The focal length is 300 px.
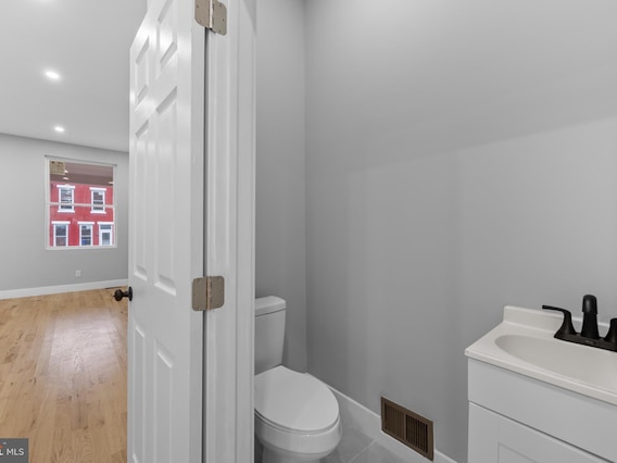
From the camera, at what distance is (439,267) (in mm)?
1424

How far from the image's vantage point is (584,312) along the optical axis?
0.98 meters

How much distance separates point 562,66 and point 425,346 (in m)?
1.25

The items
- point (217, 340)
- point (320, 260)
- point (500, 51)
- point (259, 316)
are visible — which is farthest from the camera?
point (320, 260)

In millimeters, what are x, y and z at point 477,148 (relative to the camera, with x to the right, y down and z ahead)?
(714, -352, 1300)

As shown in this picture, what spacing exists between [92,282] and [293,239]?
5.09 meters

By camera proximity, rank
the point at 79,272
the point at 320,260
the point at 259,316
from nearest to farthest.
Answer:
the point at 259,316 → the point at 320,260 → the point at 79,272

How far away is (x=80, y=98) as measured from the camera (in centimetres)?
336

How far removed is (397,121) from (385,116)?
84 millimetres

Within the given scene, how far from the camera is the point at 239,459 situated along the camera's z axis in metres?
0.91

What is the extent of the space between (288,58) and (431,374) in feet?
6.79

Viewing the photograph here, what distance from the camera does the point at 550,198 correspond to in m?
1.12

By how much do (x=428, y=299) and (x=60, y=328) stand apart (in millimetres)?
4031

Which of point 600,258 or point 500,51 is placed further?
point 500,51

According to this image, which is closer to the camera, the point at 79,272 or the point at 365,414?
the point at 365,414

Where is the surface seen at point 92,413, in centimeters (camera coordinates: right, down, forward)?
(-139, 117, 191)

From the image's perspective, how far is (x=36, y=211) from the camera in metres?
4.82

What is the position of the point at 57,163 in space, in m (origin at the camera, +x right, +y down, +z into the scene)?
(-4.27, -1.15, 5.02)

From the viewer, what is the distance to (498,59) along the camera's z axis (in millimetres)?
1245

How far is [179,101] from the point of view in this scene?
846mm

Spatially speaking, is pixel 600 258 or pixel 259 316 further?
pixel 259 316

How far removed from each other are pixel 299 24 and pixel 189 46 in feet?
5.37

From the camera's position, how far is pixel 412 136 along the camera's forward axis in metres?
1.52
